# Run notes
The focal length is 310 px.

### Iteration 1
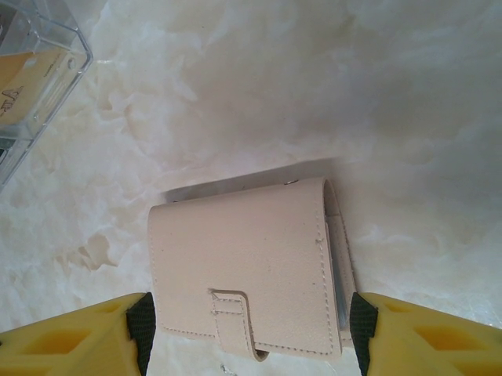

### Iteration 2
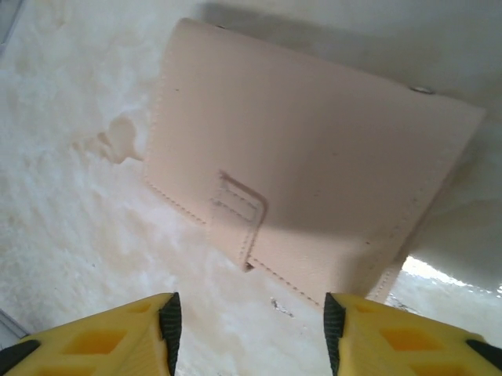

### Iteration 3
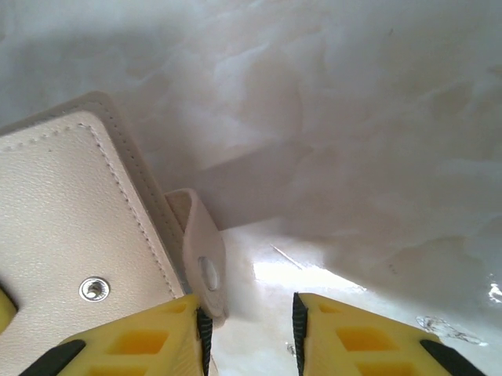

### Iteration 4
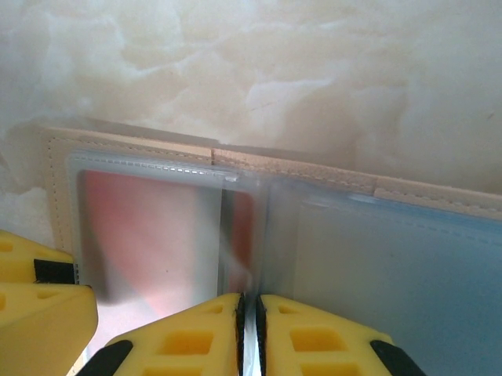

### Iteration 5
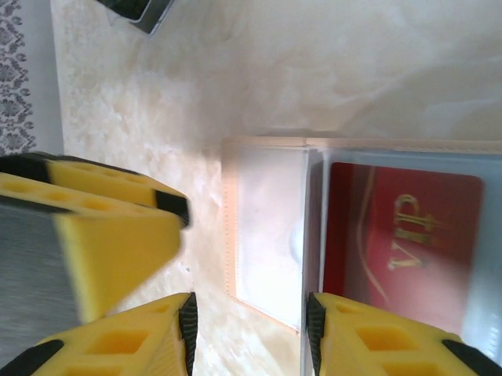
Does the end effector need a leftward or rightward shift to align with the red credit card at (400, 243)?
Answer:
right
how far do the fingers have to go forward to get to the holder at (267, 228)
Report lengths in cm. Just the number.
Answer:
8.2
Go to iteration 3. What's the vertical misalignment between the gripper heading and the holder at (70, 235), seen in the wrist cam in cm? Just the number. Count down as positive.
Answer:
-2.2
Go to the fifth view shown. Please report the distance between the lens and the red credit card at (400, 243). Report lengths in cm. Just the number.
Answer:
11.2
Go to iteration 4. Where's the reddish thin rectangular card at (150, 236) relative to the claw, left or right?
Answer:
left
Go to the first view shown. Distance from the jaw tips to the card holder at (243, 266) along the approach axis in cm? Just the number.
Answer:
4.3
